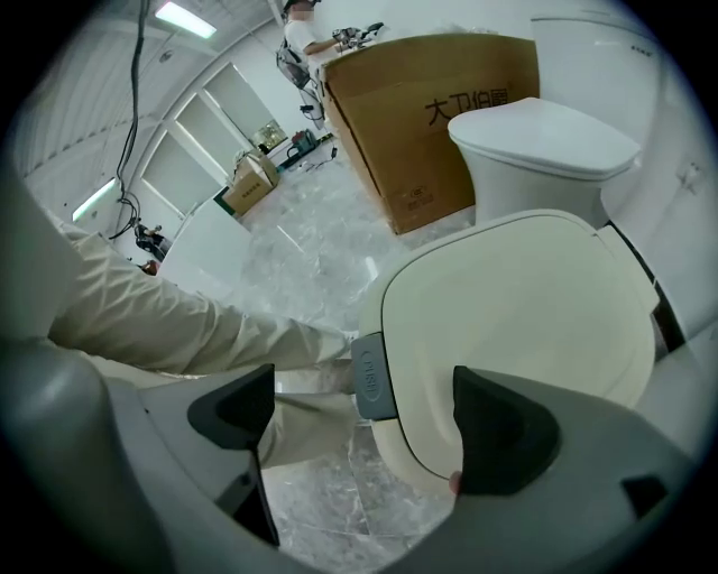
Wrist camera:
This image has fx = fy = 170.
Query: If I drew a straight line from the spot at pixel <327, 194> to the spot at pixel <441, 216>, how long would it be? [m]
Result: 0.945m
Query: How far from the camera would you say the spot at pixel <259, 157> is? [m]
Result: 1.911m
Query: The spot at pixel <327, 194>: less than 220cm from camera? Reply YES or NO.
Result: YES
